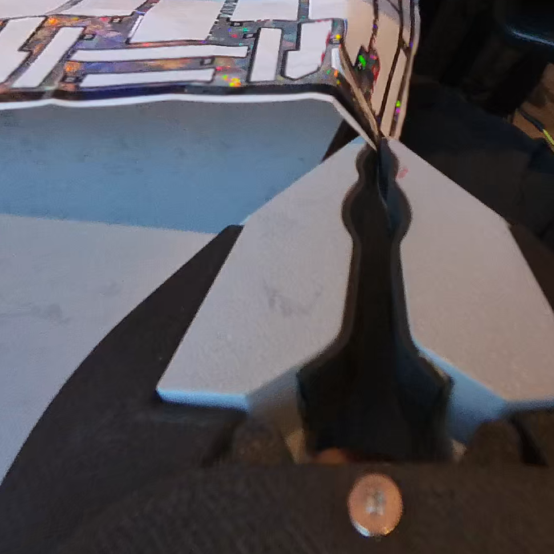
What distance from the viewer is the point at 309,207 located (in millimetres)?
100

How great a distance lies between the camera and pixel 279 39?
147 mm

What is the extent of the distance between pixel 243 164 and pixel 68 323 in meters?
0.067

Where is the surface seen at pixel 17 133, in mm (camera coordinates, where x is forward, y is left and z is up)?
(158, 78, 46)

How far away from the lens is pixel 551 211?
252 millimetres

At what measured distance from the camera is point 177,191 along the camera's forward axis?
15.6 centimetres

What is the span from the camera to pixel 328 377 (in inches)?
2.95

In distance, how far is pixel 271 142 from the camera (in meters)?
0.165

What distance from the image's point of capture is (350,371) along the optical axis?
8.0 cm

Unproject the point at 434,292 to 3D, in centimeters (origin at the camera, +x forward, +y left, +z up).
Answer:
(7.9, -2.8, -0.3)

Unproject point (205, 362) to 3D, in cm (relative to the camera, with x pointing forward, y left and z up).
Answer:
(7.7, 1.0, -1.2)

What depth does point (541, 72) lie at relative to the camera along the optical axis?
687 millimetres

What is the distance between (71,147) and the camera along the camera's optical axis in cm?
15.8

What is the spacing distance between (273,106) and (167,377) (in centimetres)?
12.4
